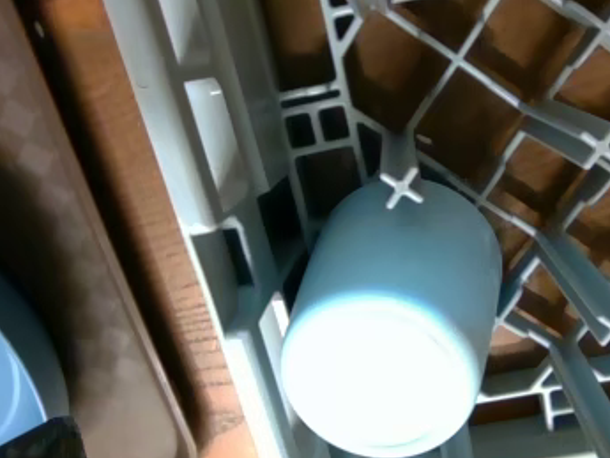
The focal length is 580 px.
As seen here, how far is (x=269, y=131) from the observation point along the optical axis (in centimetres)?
21.7

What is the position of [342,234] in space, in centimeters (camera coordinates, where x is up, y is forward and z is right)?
(-0.2, 18.3, 1.2)

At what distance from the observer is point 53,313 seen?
0.285 metres

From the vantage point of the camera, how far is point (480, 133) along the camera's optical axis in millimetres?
229

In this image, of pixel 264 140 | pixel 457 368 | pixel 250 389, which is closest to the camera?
pixel 457 368

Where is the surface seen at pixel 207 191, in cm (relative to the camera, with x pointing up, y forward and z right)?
(0.9, 15.4, -2.4)

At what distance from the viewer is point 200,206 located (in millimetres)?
153

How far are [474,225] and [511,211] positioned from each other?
3.2 cm

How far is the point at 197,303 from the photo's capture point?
274 millimetres

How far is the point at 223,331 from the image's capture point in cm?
16.3

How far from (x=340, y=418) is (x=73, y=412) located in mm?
192

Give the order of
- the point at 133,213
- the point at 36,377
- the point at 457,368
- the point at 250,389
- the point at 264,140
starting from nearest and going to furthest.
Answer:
1. the point at 457,368
2. the point at 250,389
3. the point at 264,140
4. the point at 36,377
5. the point at 133,213

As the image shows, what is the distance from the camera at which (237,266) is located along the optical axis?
0.587ft

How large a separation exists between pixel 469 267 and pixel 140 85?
0.104 metres

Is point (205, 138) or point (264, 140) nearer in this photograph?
point (205, 138)

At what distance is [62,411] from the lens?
26.3 centimetres

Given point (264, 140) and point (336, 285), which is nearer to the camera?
point (336, 285)

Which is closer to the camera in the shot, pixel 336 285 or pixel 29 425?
pixel 336 285

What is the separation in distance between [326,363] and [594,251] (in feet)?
0.496

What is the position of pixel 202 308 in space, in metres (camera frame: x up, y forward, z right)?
(-0.037, 0.274, -0.046)

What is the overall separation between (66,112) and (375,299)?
6.77 inches

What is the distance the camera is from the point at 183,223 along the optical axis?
15.5 cm
